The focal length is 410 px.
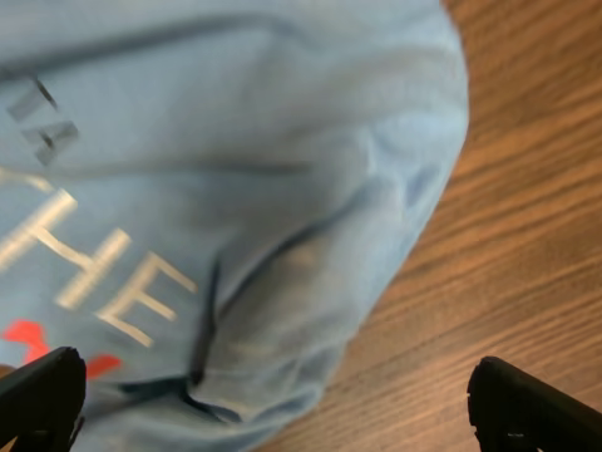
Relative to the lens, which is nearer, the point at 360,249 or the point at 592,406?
the point at 360,249

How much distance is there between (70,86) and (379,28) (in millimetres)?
131

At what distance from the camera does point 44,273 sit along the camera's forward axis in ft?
0.573

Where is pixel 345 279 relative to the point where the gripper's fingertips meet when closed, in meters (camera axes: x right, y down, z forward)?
(0.025, -0.011, 0.081)

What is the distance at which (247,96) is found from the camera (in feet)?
0.560

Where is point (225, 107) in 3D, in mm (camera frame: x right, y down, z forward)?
(-32, -50, 171)

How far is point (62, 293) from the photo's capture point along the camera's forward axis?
0.177 m

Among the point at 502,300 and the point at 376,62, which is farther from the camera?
the point at 502,300

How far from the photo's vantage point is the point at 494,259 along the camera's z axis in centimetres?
19.0

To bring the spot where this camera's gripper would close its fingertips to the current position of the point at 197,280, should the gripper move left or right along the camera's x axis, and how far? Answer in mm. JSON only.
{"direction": "left", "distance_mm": 41}

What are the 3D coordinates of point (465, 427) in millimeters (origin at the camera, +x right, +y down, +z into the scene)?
(80, 97, 200)

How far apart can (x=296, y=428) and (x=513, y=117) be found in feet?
0.568

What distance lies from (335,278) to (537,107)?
0.378 ft

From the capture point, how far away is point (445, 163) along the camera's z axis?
0.587 feet

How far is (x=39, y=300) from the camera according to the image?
0.579 feet

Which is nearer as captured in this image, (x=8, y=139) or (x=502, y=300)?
(x=8, y=139)

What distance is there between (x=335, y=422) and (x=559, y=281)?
0.124 meters

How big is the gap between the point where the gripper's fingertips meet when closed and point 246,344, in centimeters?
8.7

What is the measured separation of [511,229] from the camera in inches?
7.41

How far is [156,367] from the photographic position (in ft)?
0.612

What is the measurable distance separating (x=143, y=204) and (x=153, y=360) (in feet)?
0.240

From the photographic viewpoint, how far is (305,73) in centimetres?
17.0

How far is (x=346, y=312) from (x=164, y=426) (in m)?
0.102

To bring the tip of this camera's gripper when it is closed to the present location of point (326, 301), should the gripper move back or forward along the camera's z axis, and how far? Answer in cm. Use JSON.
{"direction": "forward", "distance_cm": 8.1}

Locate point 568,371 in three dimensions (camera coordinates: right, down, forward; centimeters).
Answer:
(12.7, 6.9, 19.9)
